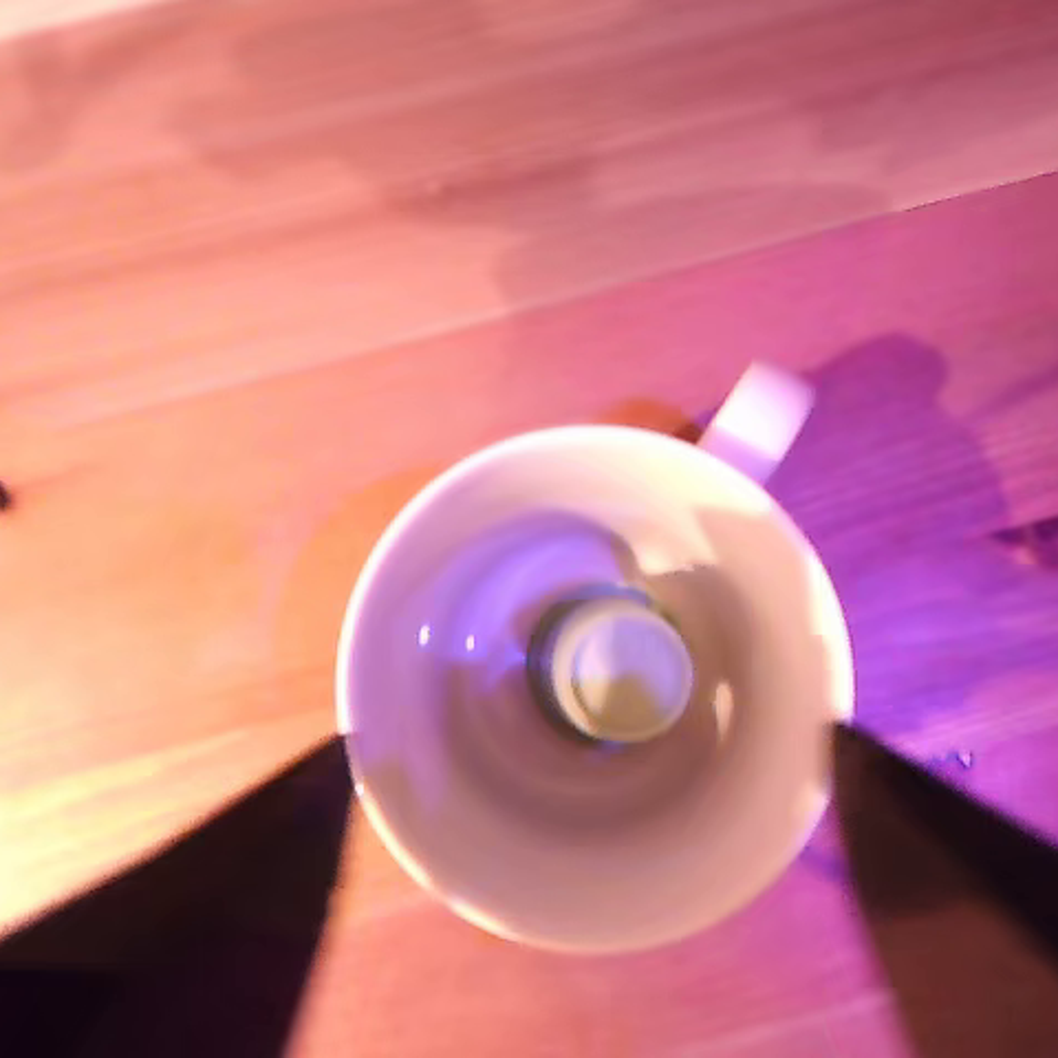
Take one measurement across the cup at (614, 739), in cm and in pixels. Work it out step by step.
Real span ≈ 7.9 cm
Edge pixels: (538, 432), (665, 941)
Apparent span = √((665 - 538)² + (941 - 432)²) = 525 px
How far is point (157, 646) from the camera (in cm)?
23.6
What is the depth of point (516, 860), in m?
0.173
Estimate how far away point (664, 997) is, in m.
0.224
